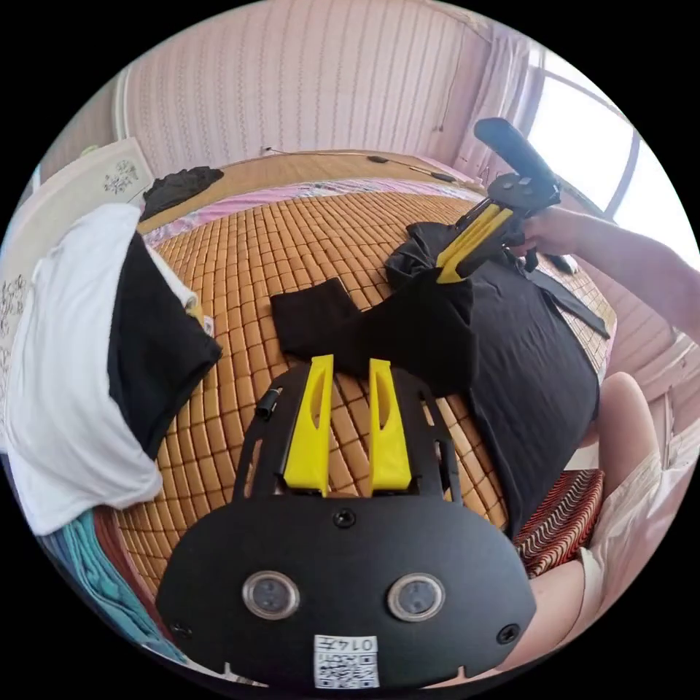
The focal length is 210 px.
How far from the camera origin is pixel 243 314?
30.3cm

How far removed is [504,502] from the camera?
202 mm

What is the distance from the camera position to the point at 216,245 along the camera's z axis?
1.288ft

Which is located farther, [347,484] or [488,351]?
[488,351]

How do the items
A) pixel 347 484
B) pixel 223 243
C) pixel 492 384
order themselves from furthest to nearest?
pixel 223 243
pixel 492 384
pixel 347 484

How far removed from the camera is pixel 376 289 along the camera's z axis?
354mm

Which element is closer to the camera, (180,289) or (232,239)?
(180,289)

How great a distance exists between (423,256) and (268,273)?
311 mm

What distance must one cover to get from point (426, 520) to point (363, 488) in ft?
0.619

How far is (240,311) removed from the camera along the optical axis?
306 millimetres

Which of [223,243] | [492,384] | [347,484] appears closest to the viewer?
[347,484]

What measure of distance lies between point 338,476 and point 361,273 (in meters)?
0.335

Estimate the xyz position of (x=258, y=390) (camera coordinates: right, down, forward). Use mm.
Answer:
(-126, 43, 249)

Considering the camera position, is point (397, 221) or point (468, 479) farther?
point (397, 221)

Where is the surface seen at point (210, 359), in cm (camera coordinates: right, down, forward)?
(-16.7, 0.3, 20.3)

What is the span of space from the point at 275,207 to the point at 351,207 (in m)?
0.233

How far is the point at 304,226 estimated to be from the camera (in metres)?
0.444

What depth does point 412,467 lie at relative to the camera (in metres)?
0.065

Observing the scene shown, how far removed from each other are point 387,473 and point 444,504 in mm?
22

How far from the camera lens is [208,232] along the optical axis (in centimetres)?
42.4

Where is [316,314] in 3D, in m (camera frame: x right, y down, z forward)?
(-0.061, -0.066, 0.311)

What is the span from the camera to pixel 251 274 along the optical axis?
1.143 ft

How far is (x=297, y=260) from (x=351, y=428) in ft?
1.072
